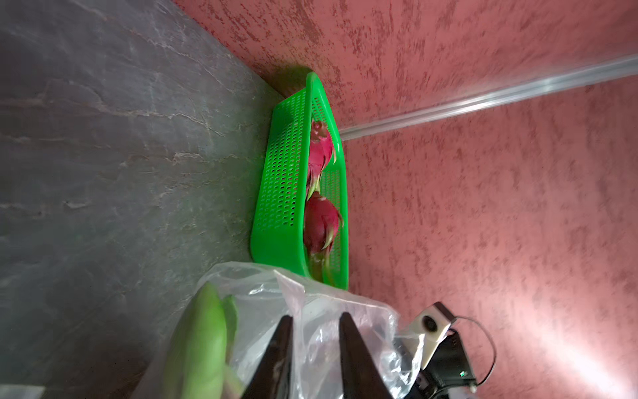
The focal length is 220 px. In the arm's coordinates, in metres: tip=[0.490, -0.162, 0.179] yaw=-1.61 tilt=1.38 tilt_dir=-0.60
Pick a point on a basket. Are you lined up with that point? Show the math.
Basket: at (277, 248)
Going straight down, the gripper lands at: (77, 328)
Gap right in the picture ~ 0.145 m
Gap up in the picture ~ 0.086 m
Picture right, in the arm's axes = (cos(yaw), sin(yaw)) = (cos(-1.61), sin(-1.61)) = (-0.039, -0.999)
Picture up, in the arm's axes = (-sin(yaw), cos(yaw)) = (0.999, -0.039)
Move = gap right * picture right + gap up * picture up = 0.145 * (-0.039, -0.999) + 0.086 * (0.999, -0.039) = (0.080, -0.148) m
New position = tip + move = (0.490, -0.162) + (0.080, -0.148) = (0.570, -0.310) m
Length of the move = sqrt(0.080**2 + (-0.148)**2) = 0.168 m
Lined up (within 0.02 m)? 0.168 >= 0.02, so no
